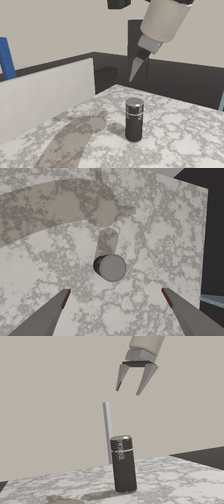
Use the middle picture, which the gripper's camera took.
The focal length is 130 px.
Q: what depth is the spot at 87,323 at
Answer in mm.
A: 363 millimetres.
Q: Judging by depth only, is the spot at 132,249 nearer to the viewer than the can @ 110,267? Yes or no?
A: No.
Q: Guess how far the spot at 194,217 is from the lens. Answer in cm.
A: 46.3 centimetres.
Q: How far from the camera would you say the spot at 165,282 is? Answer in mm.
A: 423 millimetres.
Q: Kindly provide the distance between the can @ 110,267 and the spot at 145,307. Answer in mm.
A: 231 millimetres.
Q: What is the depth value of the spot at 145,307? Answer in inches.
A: 15.9 inches.
